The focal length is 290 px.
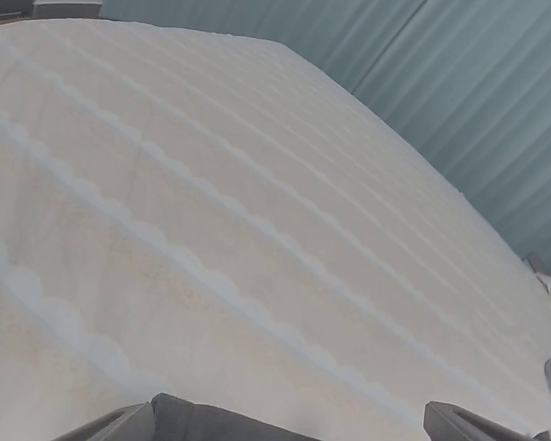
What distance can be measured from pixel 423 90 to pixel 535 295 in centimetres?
90.7

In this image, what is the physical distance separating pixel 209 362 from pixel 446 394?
0.231 meters

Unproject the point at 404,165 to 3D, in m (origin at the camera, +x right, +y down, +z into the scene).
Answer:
(0.322, -0.146, 0.705)

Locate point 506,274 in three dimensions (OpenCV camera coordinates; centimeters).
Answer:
(63.4, 12.9, 65.9)

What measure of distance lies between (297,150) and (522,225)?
143.7 cm

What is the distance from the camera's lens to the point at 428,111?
3.766 ft

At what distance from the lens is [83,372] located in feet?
0.365

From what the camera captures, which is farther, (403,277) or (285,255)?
(403,277)

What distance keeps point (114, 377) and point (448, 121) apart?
1392 millimetres

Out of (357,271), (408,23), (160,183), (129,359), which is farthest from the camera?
(408,23)

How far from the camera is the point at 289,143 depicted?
0.400m

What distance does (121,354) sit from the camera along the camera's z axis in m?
0.127

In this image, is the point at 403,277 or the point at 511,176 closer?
the point at 403,277

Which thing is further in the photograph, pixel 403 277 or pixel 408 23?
pixel 408 23

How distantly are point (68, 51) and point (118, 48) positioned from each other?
0.077 m

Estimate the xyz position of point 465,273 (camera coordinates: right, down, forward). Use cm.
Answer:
(33.6, 8.5, 45.5)

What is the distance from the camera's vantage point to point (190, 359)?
0.143 meters

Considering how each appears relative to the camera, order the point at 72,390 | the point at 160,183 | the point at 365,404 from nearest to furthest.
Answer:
the point at 72,390 < the point at 365,404 < the point at 160,183

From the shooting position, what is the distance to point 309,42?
1.217 metres

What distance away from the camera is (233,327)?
17.1cm

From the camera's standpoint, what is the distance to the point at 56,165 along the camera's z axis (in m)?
0.184

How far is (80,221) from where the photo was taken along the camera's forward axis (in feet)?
0.543

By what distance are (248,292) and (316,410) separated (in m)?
0.089
